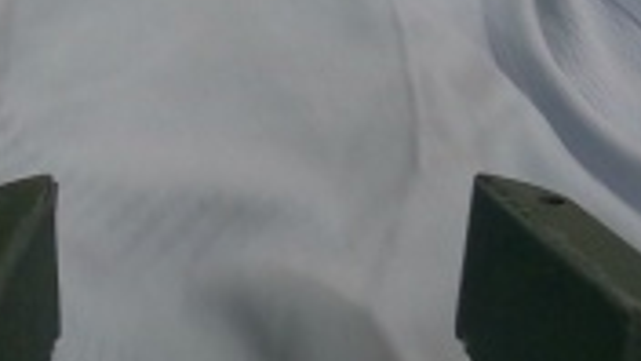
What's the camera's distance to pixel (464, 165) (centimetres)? 21.8 cm.
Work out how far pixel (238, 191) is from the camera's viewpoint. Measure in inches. 7.9 in.
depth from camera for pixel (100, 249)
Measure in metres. 0.187 m.
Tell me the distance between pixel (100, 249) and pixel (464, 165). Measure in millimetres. 98 mm.
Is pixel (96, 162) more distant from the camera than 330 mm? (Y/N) N.
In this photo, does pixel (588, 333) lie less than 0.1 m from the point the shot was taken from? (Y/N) Y.
